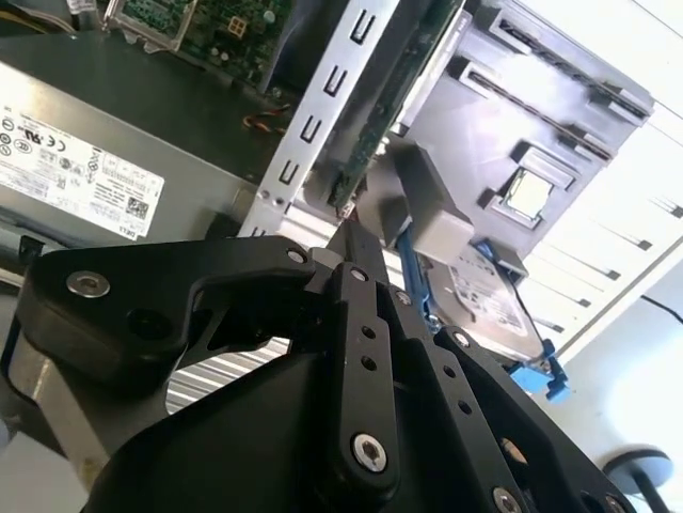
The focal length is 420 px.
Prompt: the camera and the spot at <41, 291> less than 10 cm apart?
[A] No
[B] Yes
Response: [B]

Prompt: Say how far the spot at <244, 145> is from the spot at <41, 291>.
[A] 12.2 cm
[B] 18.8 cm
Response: [B]

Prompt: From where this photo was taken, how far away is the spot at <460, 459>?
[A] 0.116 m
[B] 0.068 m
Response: [B]

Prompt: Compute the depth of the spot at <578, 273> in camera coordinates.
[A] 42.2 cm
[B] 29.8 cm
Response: [A]

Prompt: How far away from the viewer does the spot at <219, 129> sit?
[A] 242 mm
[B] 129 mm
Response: [A]

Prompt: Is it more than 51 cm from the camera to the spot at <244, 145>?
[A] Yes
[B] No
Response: [B]

